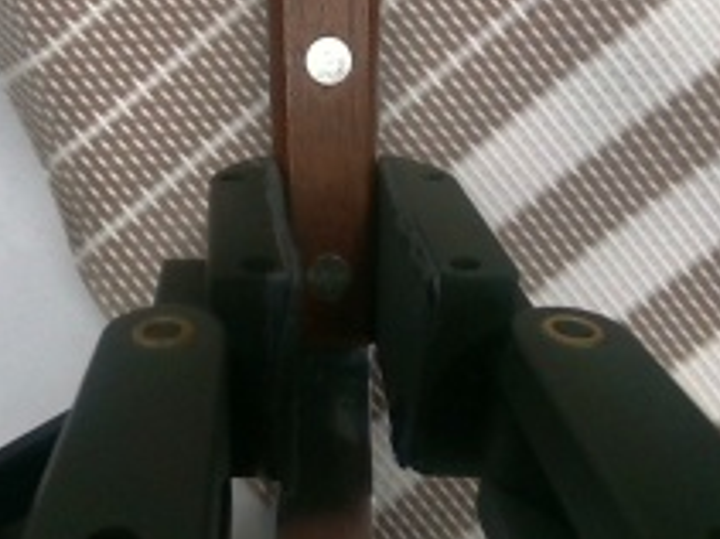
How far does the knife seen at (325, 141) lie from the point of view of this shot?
9.5 centimeters

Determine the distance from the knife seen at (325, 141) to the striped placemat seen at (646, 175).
5.0 centimeters

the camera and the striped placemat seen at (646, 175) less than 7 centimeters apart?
No

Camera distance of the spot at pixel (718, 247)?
11.6 centimeters

